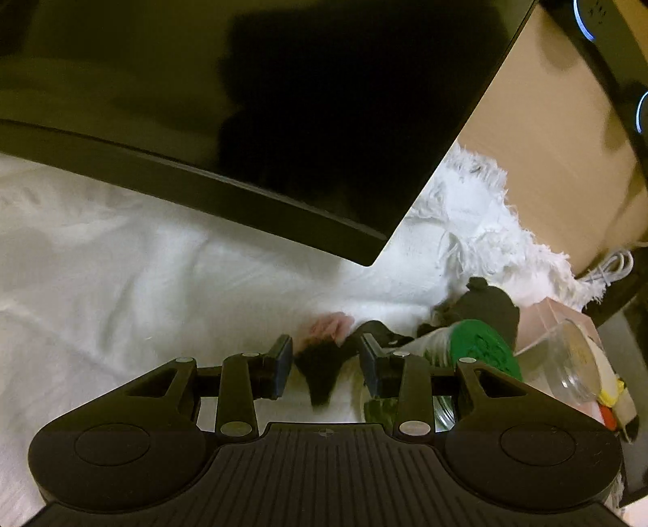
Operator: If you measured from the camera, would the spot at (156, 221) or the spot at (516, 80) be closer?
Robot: The spot at (156, 221).
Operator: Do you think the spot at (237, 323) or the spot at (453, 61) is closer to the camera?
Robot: The spot at (453, 61).
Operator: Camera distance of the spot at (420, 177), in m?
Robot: 0.122 meters.
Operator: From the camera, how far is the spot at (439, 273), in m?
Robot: 0.240 meters.
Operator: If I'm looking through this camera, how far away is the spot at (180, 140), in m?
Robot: 0.100 meters.
